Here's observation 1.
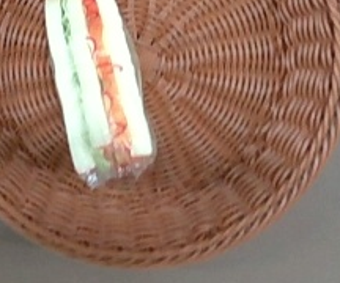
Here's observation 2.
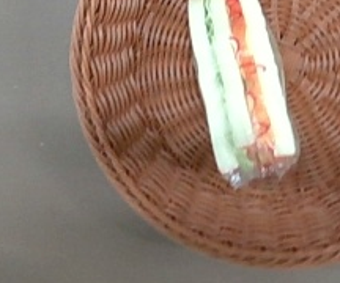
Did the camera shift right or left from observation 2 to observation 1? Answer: right
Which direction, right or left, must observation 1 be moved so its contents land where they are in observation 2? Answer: right
